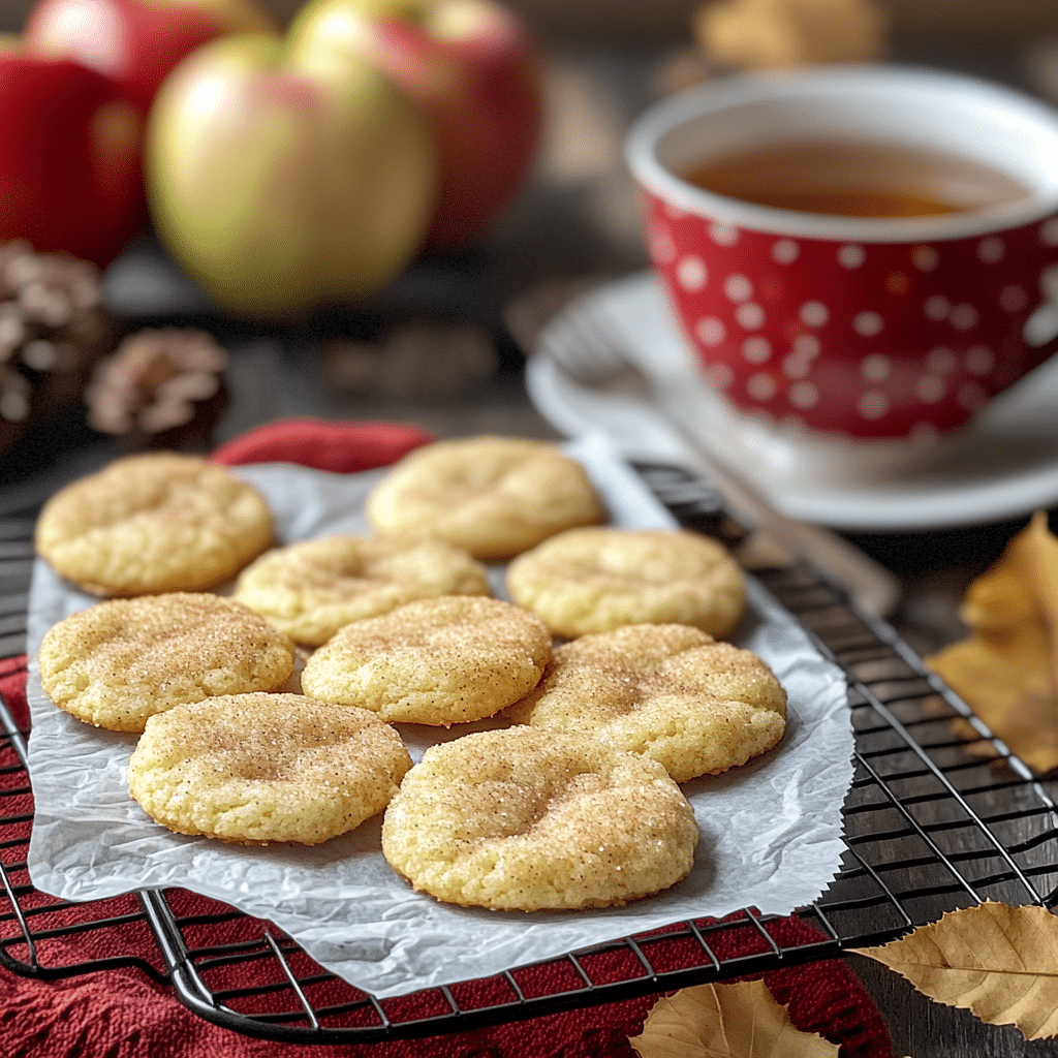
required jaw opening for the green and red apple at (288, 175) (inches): 3
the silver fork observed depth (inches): 21
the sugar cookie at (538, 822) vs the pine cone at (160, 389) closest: sugar cookie
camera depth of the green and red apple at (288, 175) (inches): 25
